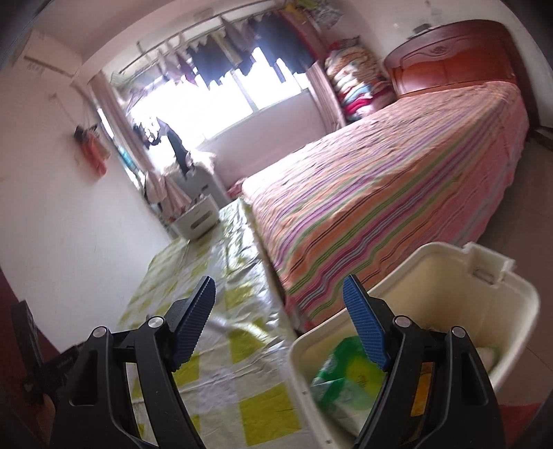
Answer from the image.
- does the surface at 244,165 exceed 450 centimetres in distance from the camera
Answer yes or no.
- no
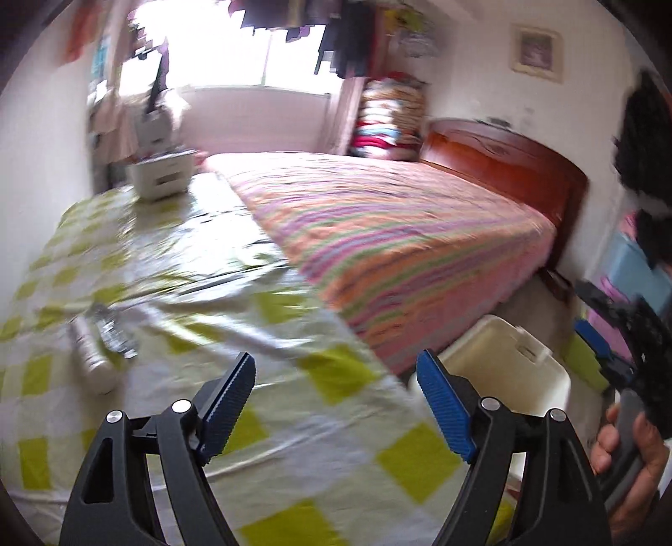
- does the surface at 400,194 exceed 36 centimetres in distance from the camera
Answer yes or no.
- yes
